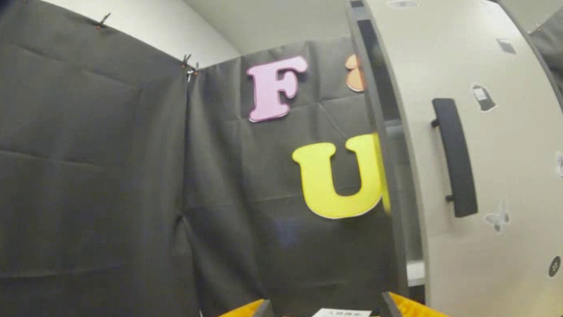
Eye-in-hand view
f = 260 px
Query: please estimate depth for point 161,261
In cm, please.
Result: About 84.9cm
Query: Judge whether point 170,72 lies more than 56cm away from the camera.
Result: Yes
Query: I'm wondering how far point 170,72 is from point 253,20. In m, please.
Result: About 1.628m
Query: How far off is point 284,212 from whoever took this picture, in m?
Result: About 0.978m
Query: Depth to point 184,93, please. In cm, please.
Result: About 127.3cm
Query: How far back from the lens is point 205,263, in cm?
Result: About 100.4cm
